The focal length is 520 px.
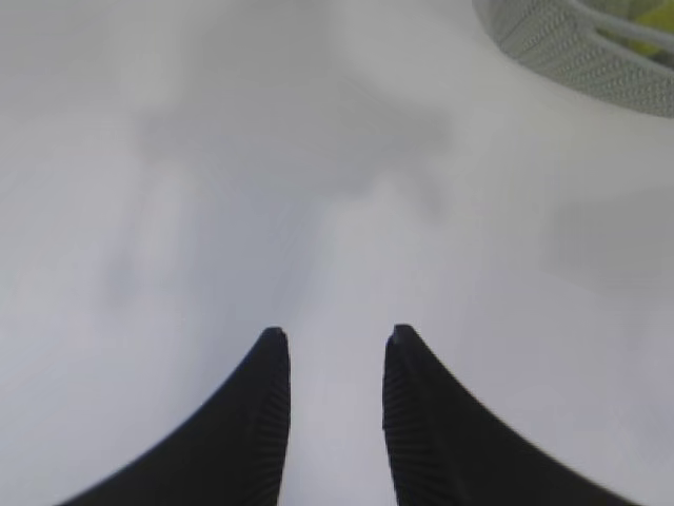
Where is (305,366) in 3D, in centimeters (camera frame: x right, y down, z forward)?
(-1.8, 7.1, 27.5)

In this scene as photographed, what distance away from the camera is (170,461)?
0.069m

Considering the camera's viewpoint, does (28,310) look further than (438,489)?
Yes

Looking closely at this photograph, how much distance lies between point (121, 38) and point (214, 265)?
0.420 feet

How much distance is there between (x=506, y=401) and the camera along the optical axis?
279mm

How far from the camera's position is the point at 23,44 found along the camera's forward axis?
271 millimetres

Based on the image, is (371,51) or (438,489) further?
(371,51)

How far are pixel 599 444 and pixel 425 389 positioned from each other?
24.7 cm

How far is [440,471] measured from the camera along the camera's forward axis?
2.60 inches

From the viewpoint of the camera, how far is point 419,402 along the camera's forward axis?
0.274 feet

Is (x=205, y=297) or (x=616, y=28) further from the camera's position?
(x=205, y=297)

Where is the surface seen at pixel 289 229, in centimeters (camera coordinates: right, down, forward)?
(-2.7, -0.2, 27.6)

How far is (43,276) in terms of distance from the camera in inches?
10.64

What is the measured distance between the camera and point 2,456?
0.883ft

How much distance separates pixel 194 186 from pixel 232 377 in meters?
0.199

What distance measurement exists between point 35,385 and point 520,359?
0.255 metres

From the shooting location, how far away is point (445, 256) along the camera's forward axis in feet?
0.914
